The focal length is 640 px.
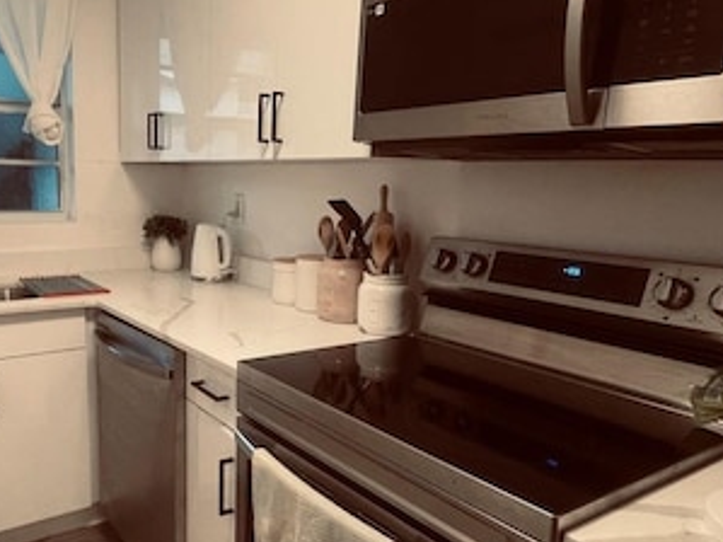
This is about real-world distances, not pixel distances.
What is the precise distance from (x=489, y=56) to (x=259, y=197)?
1.41m

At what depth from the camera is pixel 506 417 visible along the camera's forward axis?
118 centimetres

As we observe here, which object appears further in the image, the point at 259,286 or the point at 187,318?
the point at 259,286

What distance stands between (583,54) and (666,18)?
111 mm

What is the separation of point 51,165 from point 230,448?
1851 mm

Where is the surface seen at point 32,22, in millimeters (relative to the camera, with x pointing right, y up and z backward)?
(-1357, 1020, -2470)

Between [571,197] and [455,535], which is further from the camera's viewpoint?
[571,197]

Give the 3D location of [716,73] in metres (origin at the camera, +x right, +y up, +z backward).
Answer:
(0.46, 0.26, -0.95)

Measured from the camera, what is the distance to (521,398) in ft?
4.23

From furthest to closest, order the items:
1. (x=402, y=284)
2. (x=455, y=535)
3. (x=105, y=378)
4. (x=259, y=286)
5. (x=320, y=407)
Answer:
(x=259, y=286) > (x=105, y=378) > (x=402, y=284) > (x=320, y=407) > (x=455, y=535)

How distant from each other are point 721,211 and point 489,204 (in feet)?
1.65

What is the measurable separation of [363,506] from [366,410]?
0.16 meters

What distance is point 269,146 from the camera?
1819 millimetres

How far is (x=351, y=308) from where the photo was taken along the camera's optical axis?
187 cm

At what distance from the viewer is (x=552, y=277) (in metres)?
1.46

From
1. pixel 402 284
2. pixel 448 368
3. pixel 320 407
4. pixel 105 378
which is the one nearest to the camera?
pixel 320 407

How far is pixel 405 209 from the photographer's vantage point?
1896 millimetres

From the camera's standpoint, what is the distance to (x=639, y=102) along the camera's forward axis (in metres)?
1.02

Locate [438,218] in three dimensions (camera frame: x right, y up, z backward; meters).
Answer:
(0.19, 0.14, -1.80)

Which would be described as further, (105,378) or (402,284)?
(105,378)

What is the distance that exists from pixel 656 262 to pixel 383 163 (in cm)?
85

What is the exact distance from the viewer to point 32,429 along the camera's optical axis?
6.81 feet

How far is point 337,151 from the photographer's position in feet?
5.29
